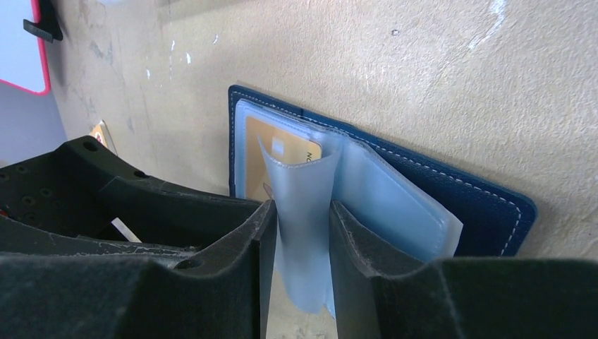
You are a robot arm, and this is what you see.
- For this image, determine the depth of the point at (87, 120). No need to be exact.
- Roughly 17 inches
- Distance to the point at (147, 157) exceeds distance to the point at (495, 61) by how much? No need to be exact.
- Roughly 9 inches
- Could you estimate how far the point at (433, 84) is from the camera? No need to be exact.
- Roughly 4 inches
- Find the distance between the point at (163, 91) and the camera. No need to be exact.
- Roughly 10 inches
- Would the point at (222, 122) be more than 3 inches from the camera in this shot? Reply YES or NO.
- YES
